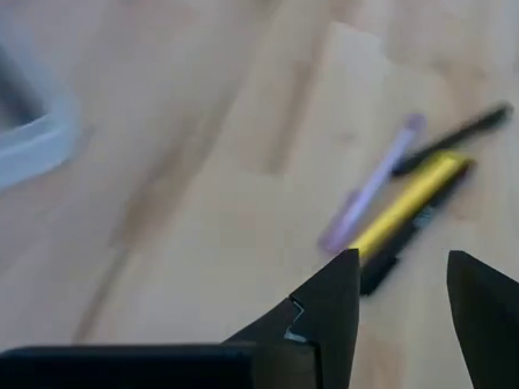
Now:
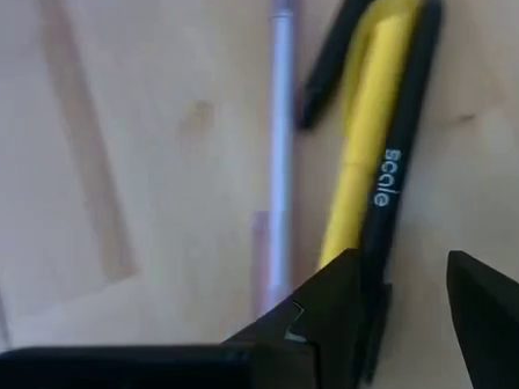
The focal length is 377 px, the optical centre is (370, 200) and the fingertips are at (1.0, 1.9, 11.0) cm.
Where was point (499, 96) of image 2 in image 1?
[478, 216]
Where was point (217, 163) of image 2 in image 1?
[345, 161]
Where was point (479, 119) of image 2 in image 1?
[465, 221]
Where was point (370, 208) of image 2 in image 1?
[409, 220]
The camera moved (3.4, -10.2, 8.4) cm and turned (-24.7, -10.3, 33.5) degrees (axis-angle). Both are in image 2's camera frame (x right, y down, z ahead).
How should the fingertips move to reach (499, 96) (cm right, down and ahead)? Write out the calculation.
Same point in image 1: (478, 216)
Lens distortion: small
Without the rotation = (478, 216) rotated by (24.7, 10.3, -33.5) degrees = (508, -51)
Parallax in y = -51 - 96 = -147 px
Pixels from centre = -51 - 200 = -251 px
Depth = (focal length × move down - pixels from centre × move ahead) / parallax = (377 × (-10.2) - (-251) × 8.4) / (-147) = (-3845.4 - (-2108.4)) / (-147) = -1737 / (-147) = 11.8 cm
Right of the camera = (x - centre x) × depth / focal length = (499 - 370) × 11.8 / 377 = 4.0 cm
Down from the camera = (y - centre y) × depth / focal length = (96 - 200) × 11.8 / 377 = -3.3 cm
From the fingertips = (right, down, depth) - fingertips = (4.0, -3.3, 11.8) - (1.0, 1.9, 11.0) = (3.0, -5.2, 0.8) cm
Between the fingers? no
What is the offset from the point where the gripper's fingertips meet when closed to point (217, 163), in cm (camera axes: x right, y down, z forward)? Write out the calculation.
Same point in image 1: (345, 161)
Lens distortion: small
Without the rotation = (345, 161) rotated by (24.7, 10.3, -33.5) degrees = (340, -9)
Parallax in y = -9 - 163 = -172 px
Pixels from centre = -9 - 200 = -209 px
Depth = (focal length × move down - pixels from centre × move ahead) / parallax = (377 × (-10.2) - (-209) × 8.4) / (-172) = (-3845.4 - (-1755.6)) / (-172) = -2089.8 / (-172) = 12.2 cm
Right of the camera = (x - centre x) × depth / focal length = (217 - 370) × 12.2 / 377 = -5.0 cm
Down from the camera = (y - centre y) × depth / focal length = (163 - 200) × 12.2 / 377 = -1.2 cm
From the fingertips = (right, down, depth) - fingertips = (-5.0, -1.2, 12.2) - (1.0, 1.9, 11.0) = (-6.0, -3.1, 1.2) cm
Between the fingers? no
